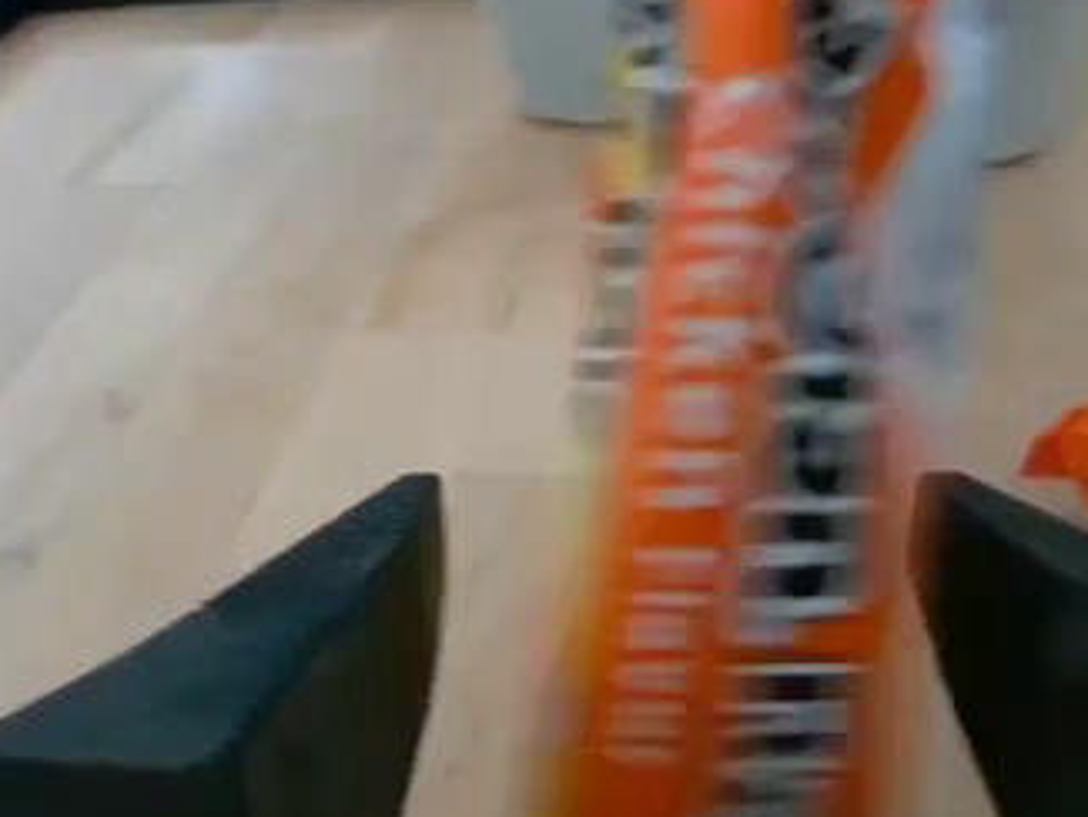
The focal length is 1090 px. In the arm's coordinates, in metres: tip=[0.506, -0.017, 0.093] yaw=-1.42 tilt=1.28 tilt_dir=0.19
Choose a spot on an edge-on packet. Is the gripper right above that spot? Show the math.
Edge-on packet: at (764, 343)
Going straight down, the gripper lands at: (688, 541)
Offset right in the image: about 0.008 m
Offset up in the image: about -0.006 m, after correcting for the viewing angle (in raw pixels, the point is above the landing spot)
Image right, in the arm's axes = (cos(yaw), sin(yaw)) = (cos(-1.42), sin(-1.42)) = (0.150, -0.989)
Image up, in the arm's axes = (-sin(yaw), cos(yaw)) = (0.989, 0.150)
Move = offset right * image right + offset up * image up = 0.008 * (0.150, -0.989) + (-0.006) * (0.989, 0.150) = (-0.005, -0.009) m
New position = tip + move = (0.506, -0.017) + (-0.005, -0.009) = (0.501, -0.026) m
Length of the move = sqrt((-0.005)^2 + (-0.009)^2) = 0.010 m
Lined up (within 0.02 m)? 0.010 < 0.02, so yes
